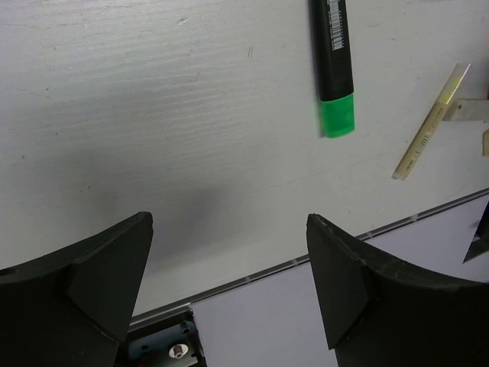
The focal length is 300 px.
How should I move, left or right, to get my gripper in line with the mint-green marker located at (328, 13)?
Right
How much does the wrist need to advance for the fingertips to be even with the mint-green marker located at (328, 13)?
13.6 cm
